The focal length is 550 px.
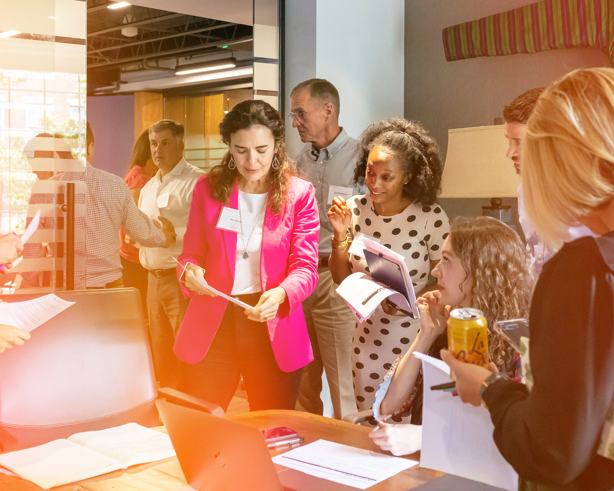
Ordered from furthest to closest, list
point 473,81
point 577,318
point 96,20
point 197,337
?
point 473,81 > point 96,20 > point 197,337 > point 577,318

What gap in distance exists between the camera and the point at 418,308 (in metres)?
1.67

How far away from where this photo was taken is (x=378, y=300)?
1.86 metres

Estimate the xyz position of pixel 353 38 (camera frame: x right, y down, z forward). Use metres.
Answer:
(0.28, -1.27, 3.39)

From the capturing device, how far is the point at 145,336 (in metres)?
1.82

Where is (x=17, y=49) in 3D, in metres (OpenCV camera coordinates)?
(-1.22, -0.83, 2.32)

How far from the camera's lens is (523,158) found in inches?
31.2

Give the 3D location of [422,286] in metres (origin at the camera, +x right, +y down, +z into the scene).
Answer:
(0.48, 0.17, 2.30)

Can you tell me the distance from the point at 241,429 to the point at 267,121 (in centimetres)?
141

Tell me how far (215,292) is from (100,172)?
120 centimetres

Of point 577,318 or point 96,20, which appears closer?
point 577,318

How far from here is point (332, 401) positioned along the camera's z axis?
2922 mm

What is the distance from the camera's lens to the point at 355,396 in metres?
2.34

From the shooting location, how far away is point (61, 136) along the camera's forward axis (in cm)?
244

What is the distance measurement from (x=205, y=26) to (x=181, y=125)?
0.59 meters

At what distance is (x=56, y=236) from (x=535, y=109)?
2181 mm

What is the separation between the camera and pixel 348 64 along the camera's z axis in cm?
338

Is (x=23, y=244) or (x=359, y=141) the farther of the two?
(x=359, y=141)

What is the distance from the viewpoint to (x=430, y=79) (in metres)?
3.46

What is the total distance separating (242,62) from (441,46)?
1221 millimetres

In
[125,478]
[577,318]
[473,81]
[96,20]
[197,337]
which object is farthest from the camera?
[473,81]

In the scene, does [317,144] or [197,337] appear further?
[317,144]

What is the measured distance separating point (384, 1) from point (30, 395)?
10.0ft
